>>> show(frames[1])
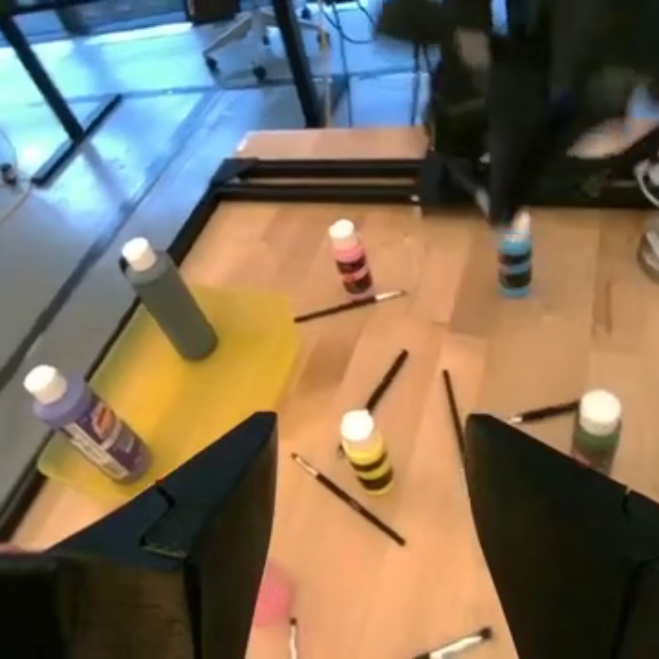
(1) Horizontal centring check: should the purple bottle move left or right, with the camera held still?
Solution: right
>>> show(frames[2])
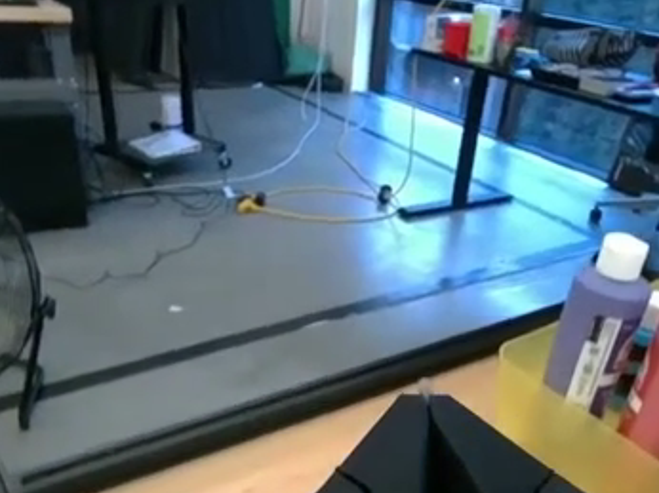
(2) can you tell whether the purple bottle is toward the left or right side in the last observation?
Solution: right
